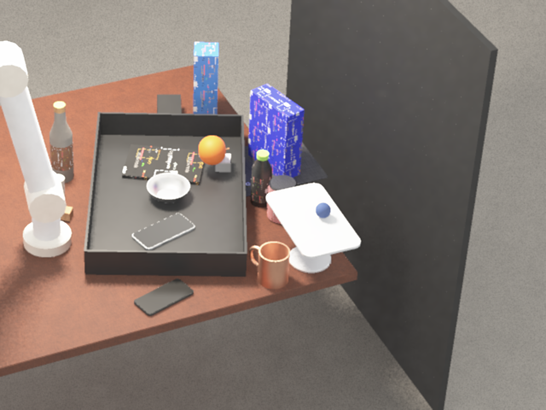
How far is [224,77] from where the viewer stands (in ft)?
19.06

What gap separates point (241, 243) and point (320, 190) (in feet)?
0.79

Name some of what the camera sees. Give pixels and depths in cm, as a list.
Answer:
- ball (322,210): 394.4 cm
- phone (163,297): 389.8 cm

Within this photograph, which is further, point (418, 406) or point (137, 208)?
point (418, 406)

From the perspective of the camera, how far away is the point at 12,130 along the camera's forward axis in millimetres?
3795

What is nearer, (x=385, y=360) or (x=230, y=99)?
(x=385, y=360)

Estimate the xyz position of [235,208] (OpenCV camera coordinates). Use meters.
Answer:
(-0.100, 0.010, 4.196)

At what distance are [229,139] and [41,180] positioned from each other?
71.6cm

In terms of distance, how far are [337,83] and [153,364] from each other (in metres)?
0.96

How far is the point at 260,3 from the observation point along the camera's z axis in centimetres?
623.1

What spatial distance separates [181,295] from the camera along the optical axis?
3.91 meters

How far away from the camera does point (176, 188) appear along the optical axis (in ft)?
13.92

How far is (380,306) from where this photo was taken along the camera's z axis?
467.8cm

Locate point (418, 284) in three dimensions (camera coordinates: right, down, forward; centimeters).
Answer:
(40.1, 21.7, 440.9)

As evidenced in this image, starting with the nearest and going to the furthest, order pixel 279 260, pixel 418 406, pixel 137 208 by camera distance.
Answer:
pixel 279 260, pixel 137 208, pixel 418 406

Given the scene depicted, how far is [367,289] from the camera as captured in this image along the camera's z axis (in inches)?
186.71

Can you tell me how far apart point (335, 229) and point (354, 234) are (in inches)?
1.92

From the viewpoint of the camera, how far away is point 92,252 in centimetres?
392.3
